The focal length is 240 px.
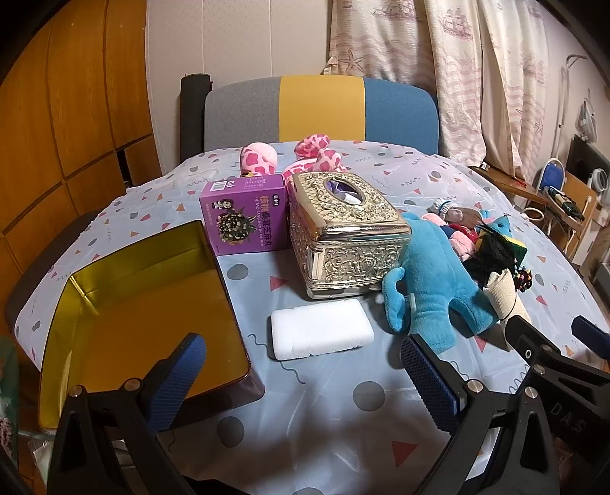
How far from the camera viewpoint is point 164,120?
3.468 feet

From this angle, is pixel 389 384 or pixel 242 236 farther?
pixel 242 236

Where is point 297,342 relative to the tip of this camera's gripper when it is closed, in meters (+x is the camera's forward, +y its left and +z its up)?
(0.079, 0.005, -0.036)

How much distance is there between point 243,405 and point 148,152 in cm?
151.3

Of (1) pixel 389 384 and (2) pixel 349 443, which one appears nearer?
(2) pixel 349 443

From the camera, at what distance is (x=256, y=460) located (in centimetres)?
14.1

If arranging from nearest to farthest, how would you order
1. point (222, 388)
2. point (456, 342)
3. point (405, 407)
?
1. point (222, 388)
2. point (405, 407)
3. point (456, 342)

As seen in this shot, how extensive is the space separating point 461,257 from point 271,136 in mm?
895

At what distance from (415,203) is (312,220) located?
0.370m

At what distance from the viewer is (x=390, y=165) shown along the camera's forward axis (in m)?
0.631

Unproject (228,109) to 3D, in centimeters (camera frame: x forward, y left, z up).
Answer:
(86.2, 33.9, 71.8)

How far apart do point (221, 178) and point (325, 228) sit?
19.82 inches

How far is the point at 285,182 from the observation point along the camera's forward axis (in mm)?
323

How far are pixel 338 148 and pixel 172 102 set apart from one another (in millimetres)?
1090

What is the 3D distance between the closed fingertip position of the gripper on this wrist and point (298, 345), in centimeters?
8.7

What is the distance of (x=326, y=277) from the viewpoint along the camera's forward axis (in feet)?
0.820

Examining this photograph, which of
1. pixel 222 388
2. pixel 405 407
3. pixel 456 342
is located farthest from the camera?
pixel 456 342

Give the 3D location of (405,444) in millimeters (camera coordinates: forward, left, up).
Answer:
(144, -88, -154)

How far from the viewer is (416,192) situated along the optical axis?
1.718ft

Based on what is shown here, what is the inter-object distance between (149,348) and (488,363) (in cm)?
39.7

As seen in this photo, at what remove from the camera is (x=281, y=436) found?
15.9cm

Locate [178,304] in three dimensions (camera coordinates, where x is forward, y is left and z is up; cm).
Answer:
(26.7, 15.8, -4.9)

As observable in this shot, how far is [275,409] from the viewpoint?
0.178 metres

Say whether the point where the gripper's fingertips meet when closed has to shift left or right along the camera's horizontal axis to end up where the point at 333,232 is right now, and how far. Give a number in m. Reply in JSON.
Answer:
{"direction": "right", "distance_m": 0.029}

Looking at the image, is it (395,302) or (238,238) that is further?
(238,238)

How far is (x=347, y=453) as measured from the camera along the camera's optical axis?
145 millimetres

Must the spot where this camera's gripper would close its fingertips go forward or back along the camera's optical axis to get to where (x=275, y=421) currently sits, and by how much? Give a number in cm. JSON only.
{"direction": "forward", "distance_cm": 3.9}
